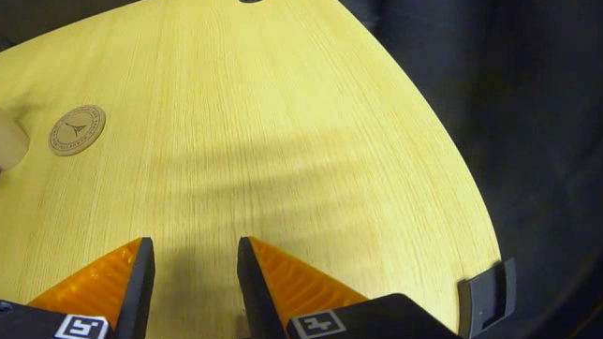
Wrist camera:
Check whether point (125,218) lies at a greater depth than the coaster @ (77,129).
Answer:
no
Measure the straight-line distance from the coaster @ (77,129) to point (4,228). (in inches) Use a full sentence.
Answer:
The coaster @ (77,129) and point (4,228) are 7.0 inches apart.
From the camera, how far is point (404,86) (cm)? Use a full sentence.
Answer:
Point (404,86) has a depth from the camera of 31.1 centimeters.
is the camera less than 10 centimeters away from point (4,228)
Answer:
no
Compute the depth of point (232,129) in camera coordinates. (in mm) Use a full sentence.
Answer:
Point (232,129) appears at a camera distance of 293 millimeters.
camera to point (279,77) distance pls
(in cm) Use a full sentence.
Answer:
Measured from the camera, point (279,77) is 33.2 centimeters away.
